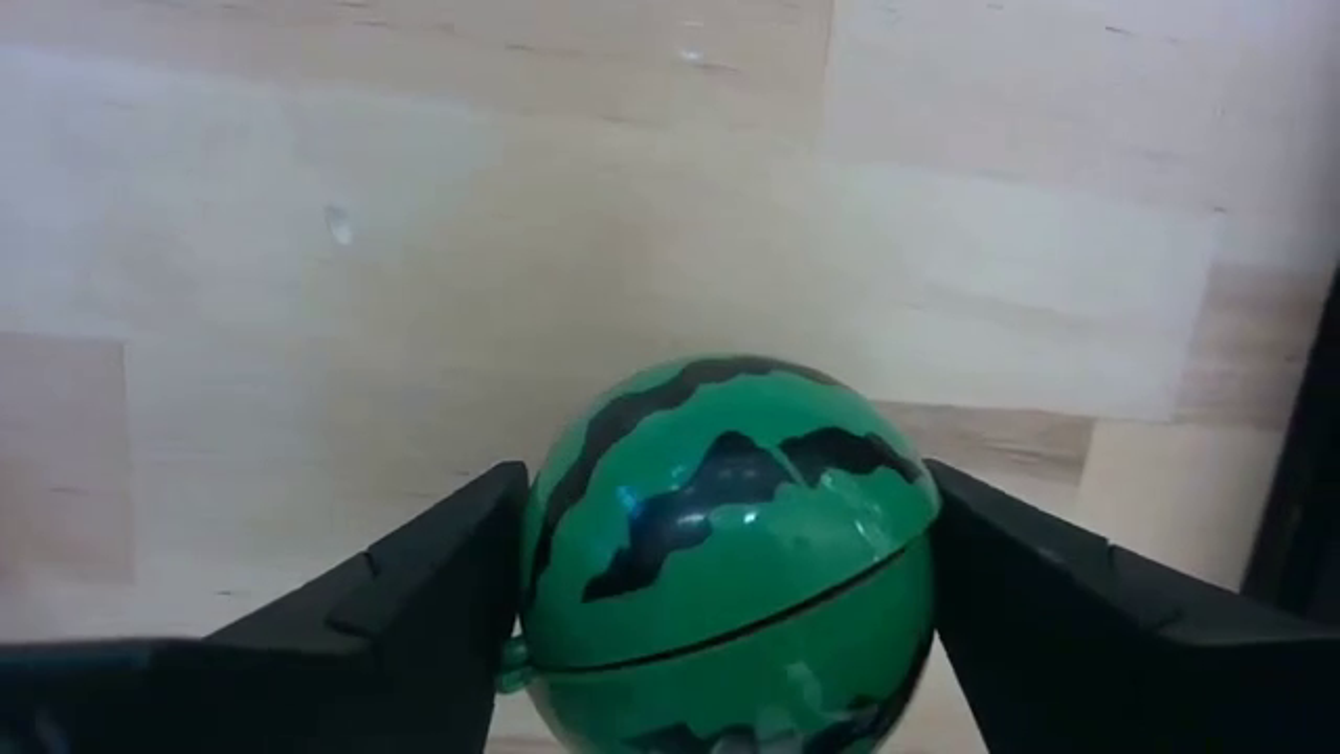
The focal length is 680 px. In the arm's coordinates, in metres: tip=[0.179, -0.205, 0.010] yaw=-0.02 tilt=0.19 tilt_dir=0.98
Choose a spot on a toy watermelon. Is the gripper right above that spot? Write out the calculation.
Toy watermelon: pixel (731, 549)
Where the gripper would land: (733, 489)
Error right in the picture: about -0.007 m
Error up in the picture: about 0.006 m (measured in the arm's xy plane; from this camera angle, the point appears below the landing spot)
Picture right, in the arm's axes = (cos(yaw), sin(yaw)) = (cos(-0.02), sin(-0.02)) = (1.000, -0.020)
Picture up, in the arm's axes = (-sin(yaw), cos(yaw)) = (0.020, 1.000)
Move = error right * picture right + error up * picture up = -0.007 * (1.000, -0.020) + 0.006 * (0.020, 1.000) = (-0.007, 0.006) m
Target = tip + move = (0.179, -0.205) + (-0.007, 0.006) = (0.172, -0.199) m
Distance to move = sqrt((-0.007)^2 + 0.006^2) = 0.009 m
Lined up (within 0.02 m)? 0.009 < 0.02, so yes
